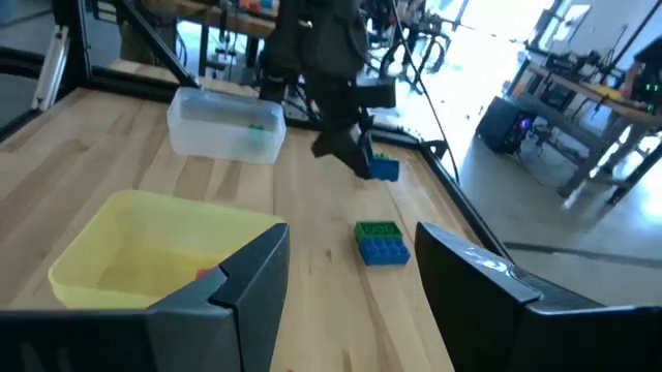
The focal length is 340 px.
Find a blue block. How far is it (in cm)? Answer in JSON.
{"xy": [383, 251], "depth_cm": 45.1}
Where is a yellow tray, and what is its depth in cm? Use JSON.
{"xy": [155, 237], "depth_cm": 38.0}
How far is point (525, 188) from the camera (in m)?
2.883
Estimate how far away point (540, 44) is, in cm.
363.3
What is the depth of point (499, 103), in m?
3.398
